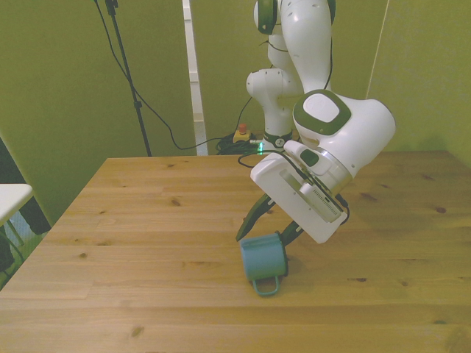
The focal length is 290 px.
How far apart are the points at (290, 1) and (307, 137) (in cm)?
32.9
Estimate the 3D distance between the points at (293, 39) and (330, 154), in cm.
29.6
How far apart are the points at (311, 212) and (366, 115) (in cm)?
19.3
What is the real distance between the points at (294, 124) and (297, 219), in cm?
18.0
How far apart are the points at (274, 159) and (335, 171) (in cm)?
10.6
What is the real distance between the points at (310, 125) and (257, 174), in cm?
13.5
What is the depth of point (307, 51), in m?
0.632
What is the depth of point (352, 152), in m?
0.488
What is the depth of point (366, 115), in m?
0.492
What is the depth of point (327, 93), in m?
0.521
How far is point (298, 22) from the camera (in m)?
0.609
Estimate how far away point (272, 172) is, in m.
0.494
